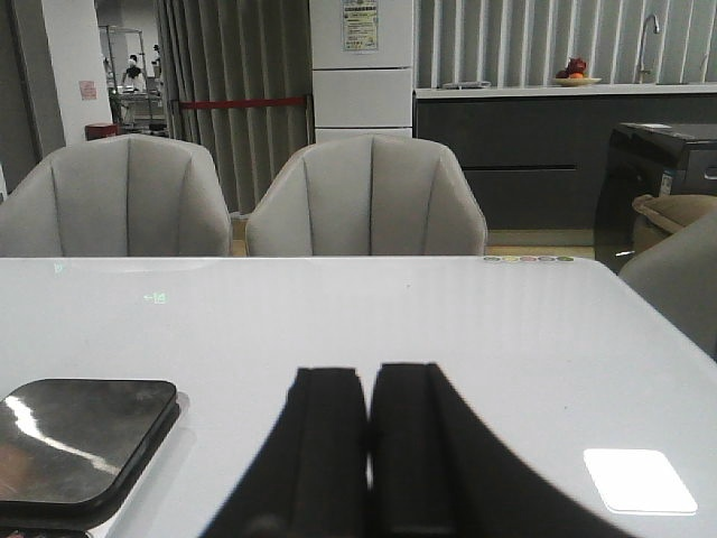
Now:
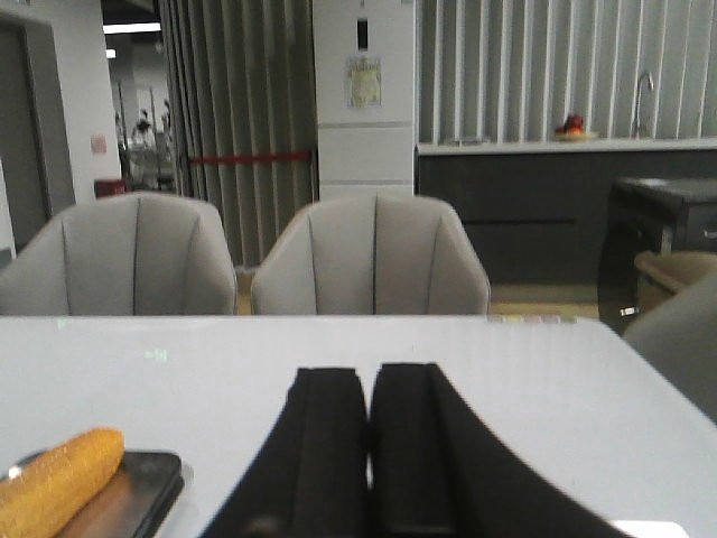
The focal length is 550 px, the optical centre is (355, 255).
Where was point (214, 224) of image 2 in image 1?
[207, 166]
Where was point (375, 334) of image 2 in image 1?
[371, 274]
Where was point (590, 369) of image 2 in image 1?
[585, 305]
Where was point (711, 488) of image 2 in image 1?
[702, 415]
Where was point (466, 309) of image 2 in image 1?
[463, 251]
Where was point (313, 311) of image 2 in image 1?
[308, 252]
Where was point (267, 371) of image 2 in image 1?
[262, 309]
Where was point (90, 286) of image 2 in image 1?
[83, 229]
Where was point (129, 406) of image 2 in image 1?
[125, 341]
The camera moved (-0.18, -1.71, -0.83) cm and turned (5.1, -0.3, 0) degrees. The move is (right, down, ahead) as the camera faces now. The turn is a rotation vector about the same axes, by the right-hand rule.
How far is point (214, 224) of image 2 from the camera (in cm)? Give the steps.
In image 1: (207, 166)
Lens distortion: small
Corrected for the turn = (207, 166) rotated by (-5.1, 0.3, 0) degrees = (212, 216)
Disparity in y = 216 - 224 = -8 px, too small to triangulate
Depth ~ 119.8 cm
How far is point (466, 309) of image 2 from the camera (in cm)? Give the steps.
In image 1: (463, 251)
Lens distortion: small
Corrected for the turn = (463, 251) rotated by (-5.1, 0.3, 0) degrees = (466, 300)
Disparity in y = 300 - 309 = -9 px, too small to triangulate
Depth ~ 105.2 cm
